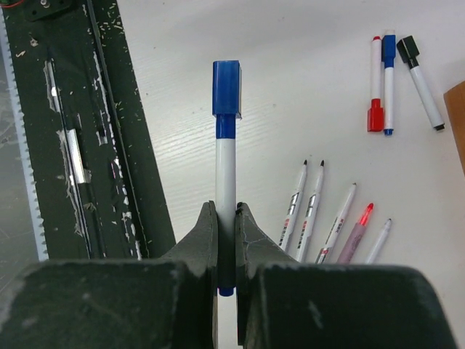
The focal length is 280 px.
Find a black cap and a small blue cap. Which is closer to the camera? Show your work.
Black cap: pixel (407, 47), depth ~ 29.6 cm
Small blue cap: pixel (227, 70), depth ~ 12.1 cm
Compare the depths: 12.1 < 29.6
Answer: small blue cap
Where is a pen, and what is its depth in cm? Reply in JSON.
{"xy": [325, 251], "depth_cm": 29.0}
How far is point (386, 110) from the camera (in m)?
0.30
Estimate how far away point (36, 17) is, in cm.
36.7
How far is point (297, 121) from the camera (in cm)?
31.5
